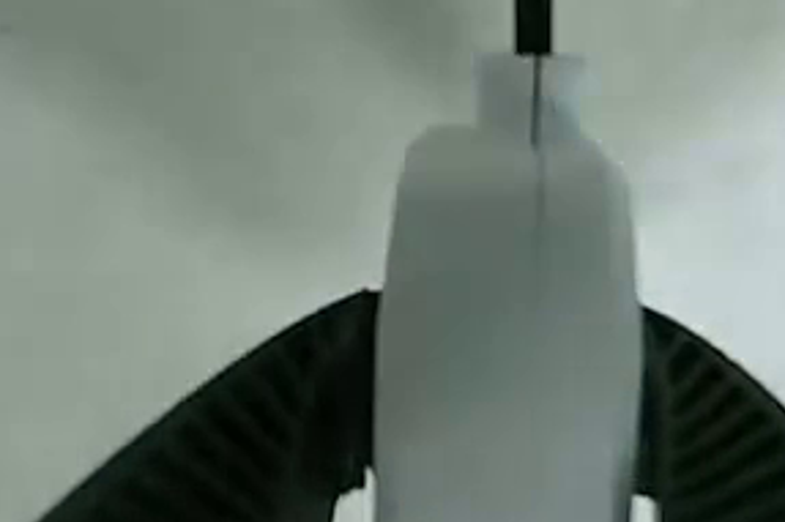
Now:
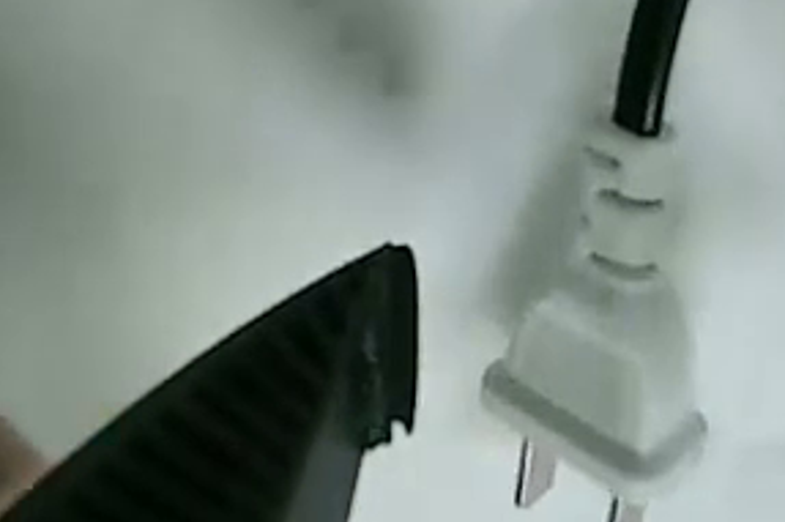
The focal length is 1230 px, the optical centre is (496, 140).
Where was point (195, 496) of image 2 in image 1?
on the gripper
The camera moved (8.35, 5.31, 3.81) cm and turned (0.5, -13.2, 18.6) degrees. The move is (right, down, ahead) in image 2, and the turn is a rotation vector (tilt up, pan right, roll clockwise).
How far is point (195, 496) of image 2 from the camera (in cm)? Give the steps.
Match in image 1: it moves with the camera, so can't triangulate
Depth by eye ≈ 9.3 cm
